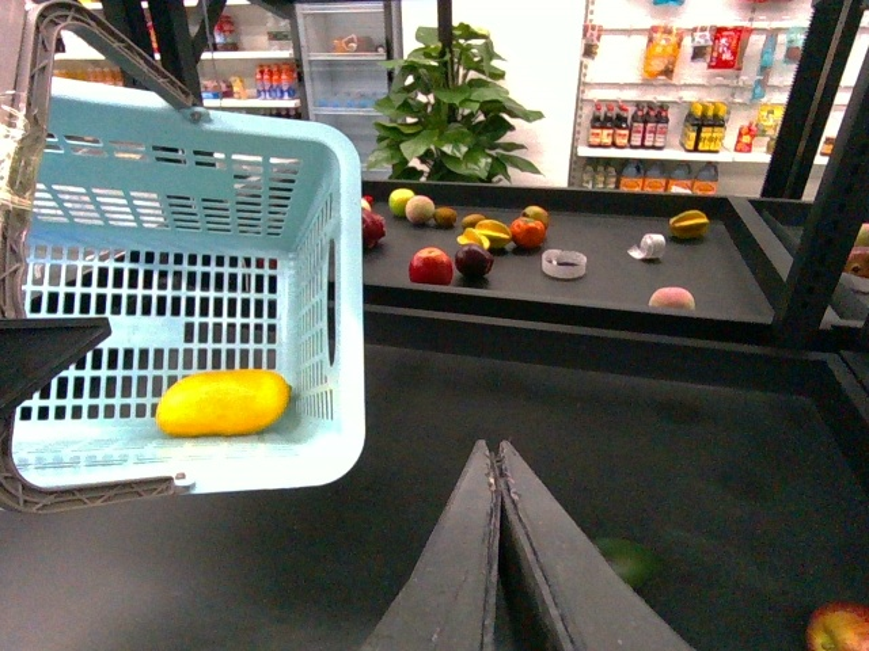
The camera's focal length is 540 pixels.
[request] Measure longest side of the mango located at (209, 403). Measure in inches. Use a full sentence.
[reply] The longest side of the mango located at (209, 403) is approximately 4.6 inches.
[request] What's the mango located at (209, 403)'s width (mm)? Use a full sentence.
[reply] The span of the mango located at (209, 403) from edge to edge is 61 millimetres.
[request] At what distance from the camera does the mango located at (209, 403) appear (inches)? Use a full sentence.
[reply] The camera sees the mango located at (209, 403) at a depth of 19.4 inches.
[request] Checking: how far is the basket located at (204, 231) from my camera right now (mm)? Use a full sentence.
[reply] The basket located at (204, 231) has a depth from the camera of 546 millimetres.
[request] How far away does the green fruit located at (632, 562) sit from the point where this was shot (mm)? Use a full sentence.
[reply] In this image, the depth of the green fruit located at (632, 562) is roughly 524 millimetres.
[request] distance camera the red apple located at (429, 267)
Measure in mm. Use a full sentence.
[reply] The red apple located at (429, 267) appears at a camera distance of 1107 millimetres.
